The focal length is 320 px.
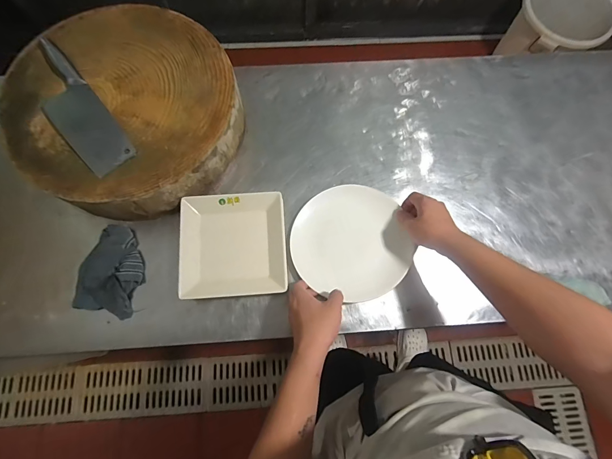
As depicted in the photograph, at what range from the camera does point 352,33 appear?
1.805 metres

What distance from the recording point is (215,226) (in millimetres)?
606

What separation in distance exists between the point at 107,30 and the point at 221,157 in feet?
1.126

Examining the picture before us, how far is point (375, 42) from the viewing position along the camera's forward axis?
183.4 centimetres

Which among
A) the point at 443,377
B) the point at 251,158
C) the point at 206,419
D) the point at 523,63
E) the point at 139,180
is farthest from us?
the point at 206,419

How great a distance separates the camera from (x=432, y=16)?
1739mm

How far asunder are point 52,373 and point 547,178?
180.7 cm

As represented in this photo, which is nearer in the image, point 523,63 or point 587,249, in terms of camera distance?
point 587,249

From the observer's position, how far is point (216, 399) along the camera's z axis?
133.4 centimetres

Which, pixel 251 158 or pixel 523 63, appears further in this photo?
pixel 523 63

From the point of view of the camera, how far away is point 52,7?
1.593 meters

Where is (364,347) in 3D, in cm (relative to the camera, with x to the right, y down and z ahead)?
(25.6, 51.5, 141.6)

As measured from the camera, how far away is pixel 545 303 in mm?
374

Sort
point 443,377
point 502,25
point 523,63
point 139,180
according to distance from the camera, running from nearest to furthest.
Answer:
point 443,377, point 139,180, point 523,63, point 502,25

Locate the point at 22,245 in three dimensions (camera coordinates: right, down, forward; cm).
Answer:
(-55.3, 3.1, 63.3)

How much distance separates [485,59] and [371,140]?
365 millimetres

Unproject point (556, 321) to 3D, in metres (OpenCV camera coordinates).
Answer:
(0.281, 0.103, 0.363)

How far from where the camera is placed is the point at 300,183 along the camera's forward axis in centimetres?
68.3

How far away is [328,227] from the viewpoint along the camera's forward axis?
0.636 metres

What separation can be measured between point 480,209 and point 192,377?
1263mm

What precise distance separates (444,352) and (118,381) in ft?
4.519

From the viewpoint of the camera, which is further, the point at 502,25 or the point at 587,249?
the point at 502,25

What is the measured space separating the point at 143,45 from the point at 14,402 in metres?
1.521
